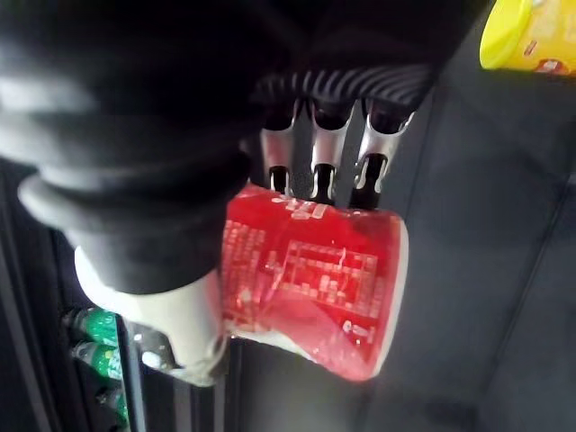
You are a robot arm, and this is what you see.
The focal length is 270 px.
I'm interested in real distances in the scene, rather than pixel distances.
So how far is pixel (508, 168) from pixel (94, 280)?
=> 475 millimetres.
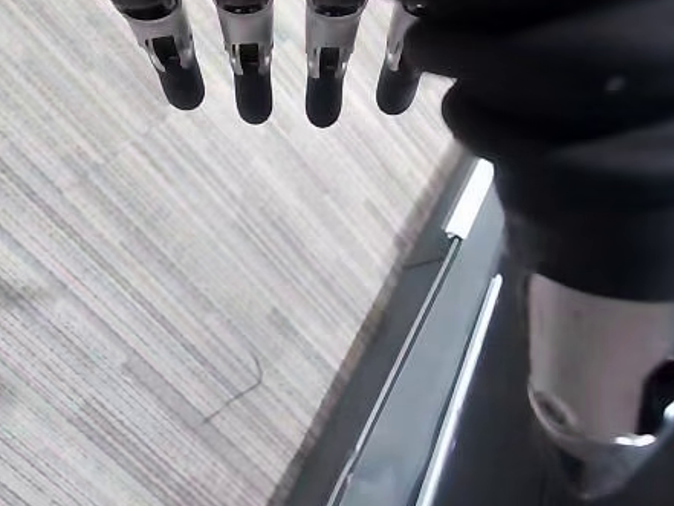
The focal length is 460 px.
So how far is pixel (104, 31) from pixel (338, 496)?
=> 640 millimetres.
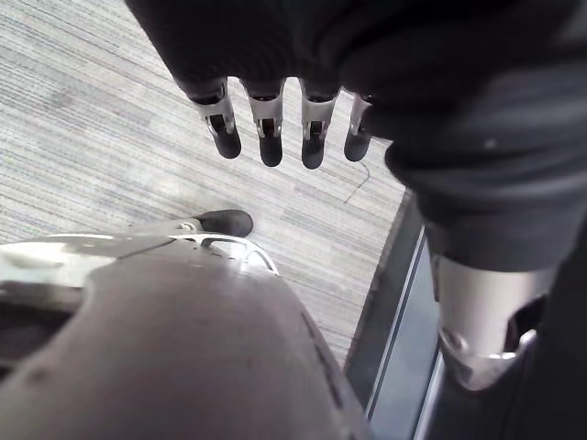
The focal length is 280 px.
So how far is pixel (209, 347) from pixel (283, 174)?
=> 526 millimetres.
